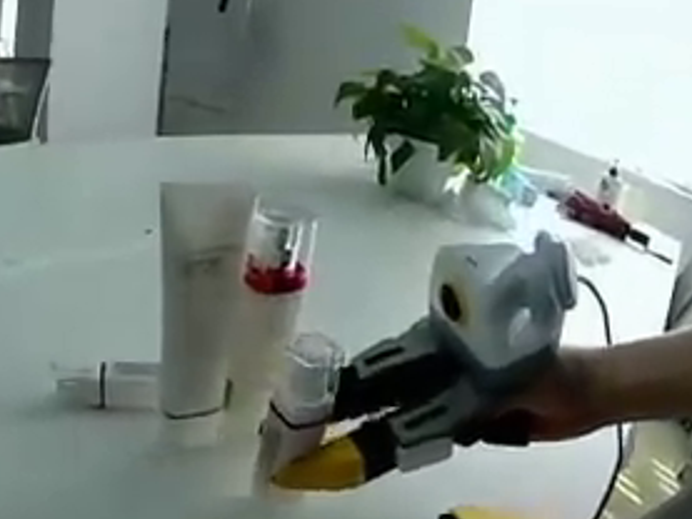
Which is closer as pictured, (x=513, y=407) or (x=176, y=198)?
(x=176, y=198)

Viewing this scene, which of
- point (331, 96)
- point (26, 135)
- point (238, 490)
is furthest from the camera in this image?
point (331, 96)

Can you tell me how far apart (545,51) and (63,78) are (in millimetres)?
2481

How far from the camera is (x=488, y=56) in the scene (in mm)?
2478

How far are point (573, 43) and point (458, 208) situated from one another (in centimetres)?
167.1

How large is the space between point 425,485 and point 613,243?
44.88 inches

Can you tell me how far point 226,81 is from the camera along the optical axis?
11.017 feet

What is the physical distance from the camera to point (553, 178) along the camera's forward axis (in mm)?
1681

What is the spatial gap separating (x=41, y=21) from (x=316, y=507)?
2.946 metres

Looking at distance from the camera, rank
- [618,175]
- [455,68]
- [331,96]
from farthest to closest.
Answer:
1. [331,96]
2. [618,175]
3. [455,68]

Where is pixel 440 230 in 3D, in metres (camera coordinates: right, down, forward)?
(0.176, -0.052, 0.958)

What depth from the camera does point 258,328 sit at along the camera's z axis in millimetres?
327

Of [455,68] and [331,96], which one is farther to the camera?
[331,96]

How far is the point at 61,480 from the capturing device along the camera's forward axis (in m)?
0.274

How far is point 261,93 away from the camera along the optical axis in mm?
3328

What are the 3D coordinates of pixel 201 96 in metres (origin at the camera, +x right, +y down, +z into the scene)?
(-0.968, -1.160, 3.478)

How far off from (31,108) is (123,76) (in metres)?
0.984

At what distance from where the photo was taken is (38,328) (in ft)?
1.351

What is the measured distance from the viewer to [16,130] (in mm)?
1795

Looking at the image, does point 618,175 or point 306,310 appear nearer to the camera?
point 306,310

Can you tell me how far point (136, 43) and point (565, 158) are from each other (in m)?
2.360

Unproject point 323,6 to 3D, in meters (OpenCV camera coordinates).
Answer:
(-0.053, -1.508, 2.917)

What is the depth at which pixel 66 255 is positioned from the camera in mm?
552
